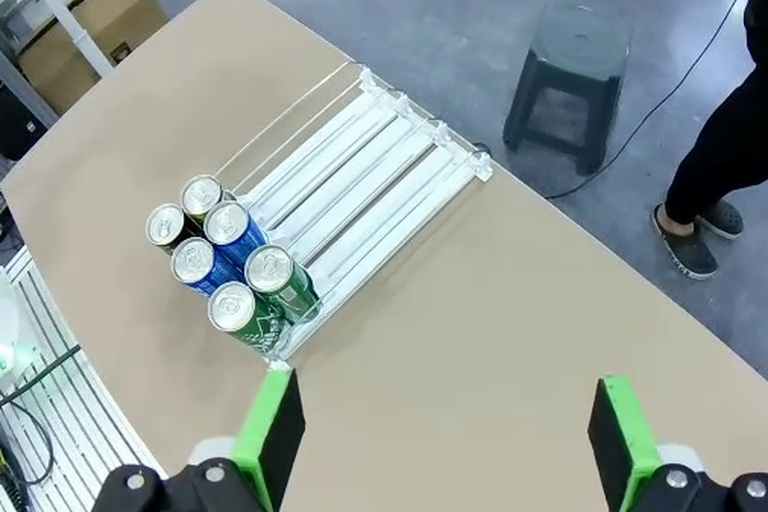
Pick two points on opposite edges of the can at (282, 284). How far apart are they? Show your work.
Physical size ≈ 4.9 cm
Edge pixels: (269, 301), (300, 265)
Size in the image = √((300 - 269)² + (301 - 265)²) = 48 px
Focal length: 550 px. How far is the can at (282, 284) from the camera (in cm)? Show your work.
Distance from the camera = focal length × physical size / size in the image = 550 × 4.9 / 48 = 56.1 cm
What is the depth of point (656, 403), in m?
0.589
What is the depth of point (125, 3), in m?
1.673
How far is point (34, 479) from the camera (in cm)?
69.2
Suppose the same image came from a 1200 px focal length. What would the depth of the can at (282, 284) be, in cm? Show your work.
Distance from the camera = focal length × physical size / size in the image = 1200 × 4.9 / 48 = 122.5 cm
